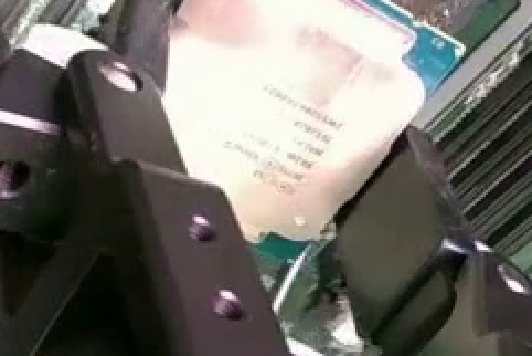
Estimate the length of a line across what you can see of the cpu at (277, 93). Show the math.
Actual span ≈ 4.2 cm
Edges: (170, 29), (382, 156)
Span in the image = √((382 − 170)² + (156 − 29)²) = 247 px
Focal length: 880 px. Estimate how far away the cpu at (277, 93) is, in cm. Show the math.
Depth = focal length × actual span / span in the image = 880 × 4.2 / 247 = 15.0 cm
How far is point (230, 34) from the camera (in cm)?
13.6
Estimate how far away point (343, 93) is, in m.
0.141
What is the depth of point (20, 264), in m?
0.109
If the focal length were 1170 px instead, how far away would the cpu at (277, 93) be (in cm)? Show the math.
Depth = focal length × actual span / span in the image = 1170 × 4.2 / 247 = 19.9 cm
